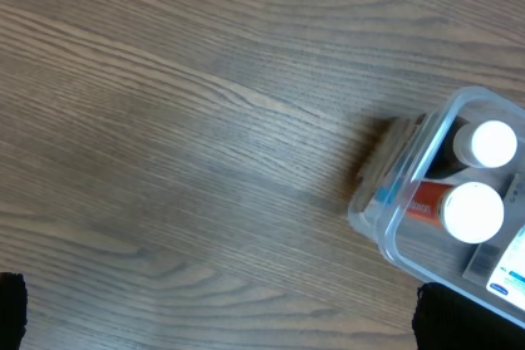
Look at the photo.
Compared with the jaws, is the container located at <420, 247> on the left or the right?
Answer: Right
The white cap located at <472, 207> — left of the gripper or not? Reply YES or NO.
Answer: NO
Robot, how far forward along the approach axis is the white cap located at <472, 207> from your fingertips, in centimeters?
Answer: 11.7 cm
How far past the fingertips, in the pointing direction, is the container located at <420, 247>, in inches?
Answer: 8.7 in
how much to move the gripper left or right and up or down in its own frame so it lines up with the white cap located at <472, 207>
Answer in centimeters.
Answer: 14.1 cm right, 5.3 cm down
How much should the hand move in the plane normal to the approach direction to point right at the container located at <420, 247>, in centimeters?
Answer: 18.2 cm right, 16.7 cm down
